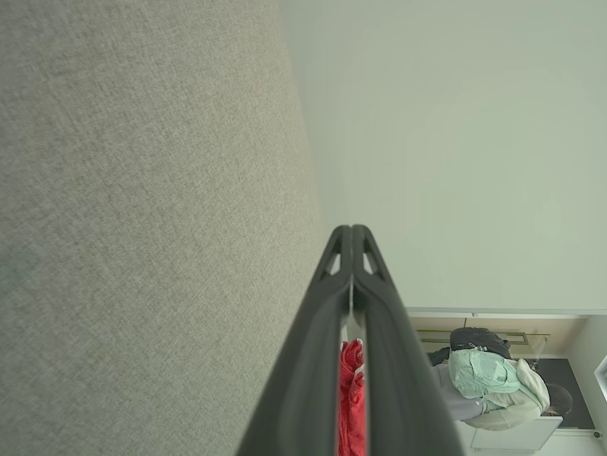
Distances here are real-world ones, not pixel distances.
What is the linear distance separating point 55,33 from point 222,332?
0.590 feet

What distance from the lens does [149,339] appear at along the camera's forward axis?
169 mm

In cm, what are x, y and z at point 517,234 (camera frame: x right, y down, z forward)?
(52.2, 1.7, 70.2)

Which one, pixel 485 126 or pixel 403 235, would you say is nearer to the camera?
pixel 485 126

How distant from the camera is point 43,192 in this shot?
0.12 metres

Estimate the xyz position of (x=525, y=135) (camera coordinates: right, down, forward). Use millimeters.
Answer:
(449, -189, 573)

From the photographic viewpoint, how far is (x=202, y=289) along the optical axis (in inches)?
7.91

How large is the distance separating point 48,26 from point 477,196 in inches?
29.16

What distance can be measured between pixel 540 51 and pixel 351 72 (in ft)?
1.13

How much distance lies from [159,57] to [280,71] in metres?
0.16

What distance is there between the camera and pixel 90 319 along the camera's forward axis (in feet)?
0.47

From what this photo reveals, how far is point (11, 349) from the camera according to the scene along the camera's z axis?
120mm

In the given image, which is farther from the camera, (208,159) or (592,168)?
(592,168)

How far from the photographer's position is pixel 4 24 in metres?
0.11

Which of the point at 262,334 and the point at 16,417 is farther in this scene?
the point at 262,334

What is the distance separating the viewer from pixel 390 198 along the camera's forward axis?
0.73 metres

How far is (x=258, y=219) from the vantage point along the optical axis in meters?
0.26
